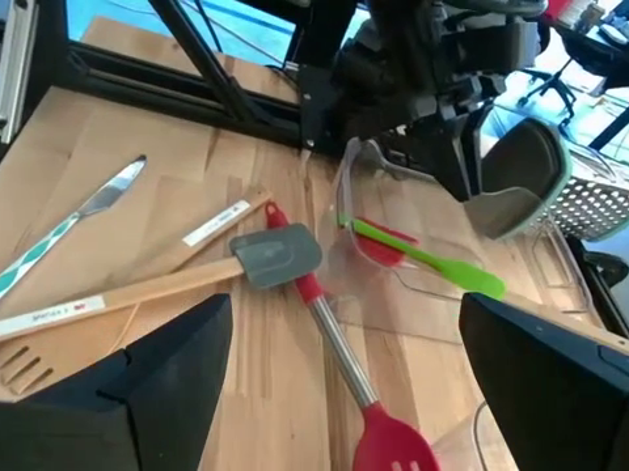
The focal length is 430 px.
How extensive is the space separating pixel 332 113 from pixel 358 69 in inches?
4.01

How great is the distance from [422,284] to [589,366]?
1.430 ft

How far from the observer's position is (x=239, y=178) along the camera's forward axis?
0.50 meters

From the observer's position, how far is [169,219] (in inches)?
16.76

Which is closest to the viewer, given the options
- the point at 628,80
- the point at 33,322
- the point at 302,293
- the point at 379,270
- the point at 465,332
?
the point at 465,332

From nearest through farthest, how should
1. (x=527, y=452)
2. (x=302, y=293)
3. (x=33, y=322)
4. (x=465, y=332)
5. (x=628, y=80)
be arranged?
(x=527, y=452), (x=465, y=332), (x=33, y=322), (x=302, y=293), (x=628, y=80)

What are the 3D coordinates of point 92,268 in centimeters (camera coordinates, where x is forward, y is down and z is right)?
(36.2, 2.9, -19.1)

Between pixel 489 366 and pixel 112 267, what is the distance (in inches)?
13.81

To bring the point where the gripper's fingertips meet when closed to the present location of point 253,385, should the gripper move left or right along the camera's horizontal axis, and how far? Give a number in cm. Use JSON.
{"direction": "left", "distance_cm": 6.1}

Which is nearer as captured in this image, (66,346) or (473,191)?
(66,346)

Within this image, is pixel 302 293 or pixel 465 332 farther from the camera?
pixel 302 293

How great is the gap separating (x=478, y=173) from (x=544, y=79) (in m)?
3.70

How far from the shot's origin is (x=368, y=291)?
1.503ft

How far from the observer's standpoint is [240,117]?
21.00 inches

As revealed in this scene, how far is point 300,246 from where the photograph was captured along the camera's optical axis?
42.5 centimetres

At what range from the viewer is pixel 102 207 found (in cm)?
40.4

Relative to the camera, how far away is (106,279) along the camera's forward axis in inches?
14.25

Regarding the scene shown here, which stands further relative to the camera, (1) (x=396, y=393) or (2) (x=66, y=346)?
(1) (x=396, y=393)

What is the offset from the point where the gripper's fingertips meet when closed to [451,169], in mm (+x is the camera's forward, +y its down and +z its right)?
(249, -74, 105)

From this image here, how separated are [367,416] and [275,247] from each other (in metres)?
0.17

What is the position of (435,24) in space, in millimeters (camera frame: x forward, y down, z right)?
(325, -163, 93)

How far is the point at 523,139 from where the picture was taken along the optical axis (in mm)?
534

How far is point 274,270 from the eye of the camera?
0.40 metres

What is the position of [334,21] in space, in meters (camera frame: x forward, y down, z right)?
(0.779, -0.394, 0.037)

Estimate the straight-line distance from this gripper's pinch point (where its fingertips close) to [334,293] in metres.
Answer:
0.33

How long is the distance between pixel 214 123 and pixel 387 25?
0.885ft

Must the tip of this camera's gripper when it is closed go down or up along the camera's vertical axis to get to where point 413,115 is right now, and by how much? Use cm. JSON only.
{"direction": "up", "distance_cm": 10.3}
